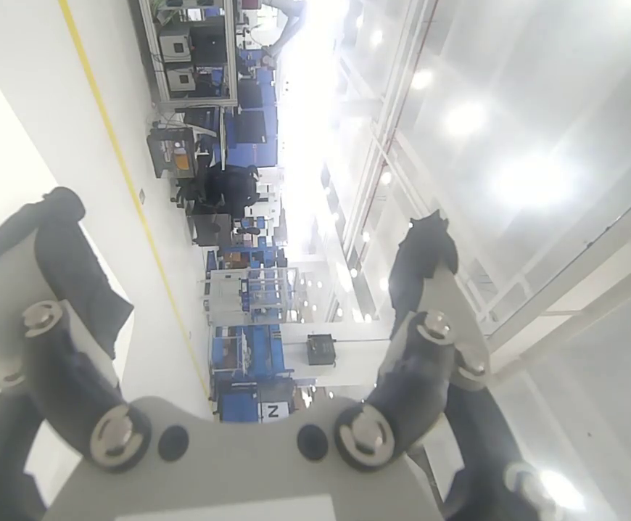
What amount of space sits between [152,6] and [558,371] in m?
7.111

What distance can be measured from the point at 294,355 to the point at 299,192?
342.5 cm

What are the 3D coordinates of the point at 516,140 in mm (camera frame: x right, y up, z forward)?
(2932, 1882, 5360)

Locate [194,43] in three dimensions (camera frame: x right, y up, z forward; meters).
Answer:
(-1.115, 2.007, 2.569)

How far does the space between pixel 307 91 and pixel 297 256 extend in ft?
11.940

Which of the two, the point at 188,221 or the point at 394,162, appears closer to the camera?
the point at 188,221

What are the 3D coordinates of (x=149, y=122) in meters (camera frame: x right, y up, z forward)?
(-1.597, 1.325, 2.707)

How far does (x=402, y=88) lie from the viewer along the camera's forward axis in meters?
6.712

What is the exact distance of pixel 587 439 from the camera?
221.45 inches

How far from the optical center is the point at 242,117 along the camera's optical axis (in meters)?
3.104

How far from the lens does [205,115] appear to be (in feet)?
9.677

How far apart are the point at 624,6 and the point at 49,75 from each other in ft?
19.150

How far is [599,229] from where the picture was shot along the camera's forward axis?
4952 mm

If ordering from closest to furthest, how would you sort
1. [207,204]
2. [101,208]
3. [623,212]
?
1. [101,208]
2. [207,204]
3. [623,212]

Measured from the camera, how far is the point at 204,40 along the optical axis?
2.581 m

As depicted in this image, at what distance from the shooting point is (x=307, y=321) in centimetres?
755.9

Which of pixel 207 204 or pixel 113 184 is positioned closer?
pixel 113 184

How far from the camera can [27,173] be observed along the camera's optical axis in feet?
1.304

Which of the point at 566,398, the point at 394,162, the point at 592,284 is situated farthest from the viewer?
the point at 394,162

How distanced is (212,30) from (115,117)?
1295 mm

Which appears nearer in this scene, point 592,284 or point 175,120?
point 175,120

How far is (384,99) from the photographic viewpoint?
7.085m

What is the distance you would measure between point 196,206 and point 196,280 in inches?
53.88
